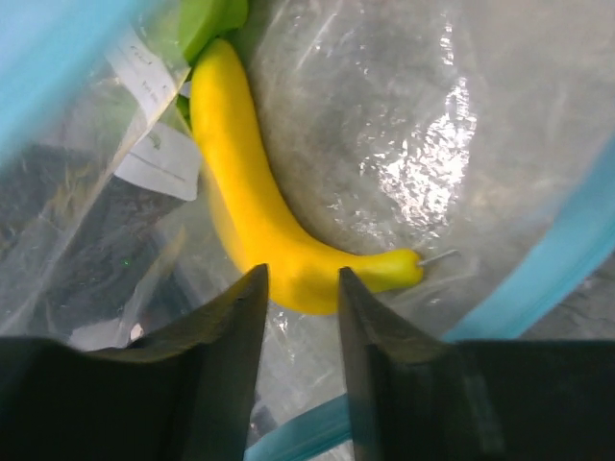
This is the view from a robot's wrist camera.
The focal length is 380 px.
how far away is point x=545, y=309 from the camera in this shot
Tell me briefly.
About 11.5cm.

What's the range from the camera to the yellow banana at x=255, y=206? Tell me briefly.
Close to 18.0cm.

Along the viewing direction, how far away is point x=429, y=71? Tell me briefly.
About 13.6cm.

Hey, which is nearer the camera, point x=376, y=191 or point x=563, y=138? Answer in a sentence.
It looks like point x=563, y=138 is nearer.

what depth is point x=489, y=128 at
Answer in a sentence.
It's 12.3cm away.

